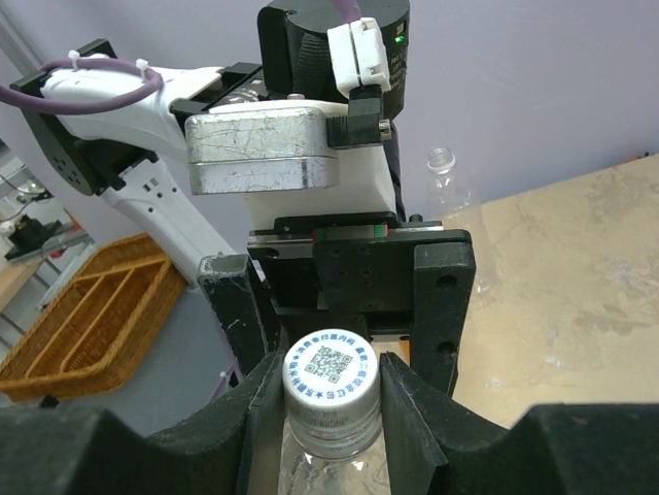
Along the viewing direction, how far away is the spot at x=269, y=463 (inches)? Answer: about 4 inches
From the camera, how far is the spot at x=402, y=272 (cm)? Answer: about 18 centimeters
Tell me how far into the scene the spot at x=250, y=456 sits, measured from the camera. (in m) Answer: about 0.07 meters
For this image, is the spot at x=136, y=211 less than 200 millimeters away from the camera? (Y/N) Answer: N
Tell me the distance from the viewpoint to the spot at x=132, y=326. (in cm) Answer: about 77 centimeters
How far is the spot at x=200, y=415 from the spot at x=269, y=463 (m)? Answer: about 0.02 meters
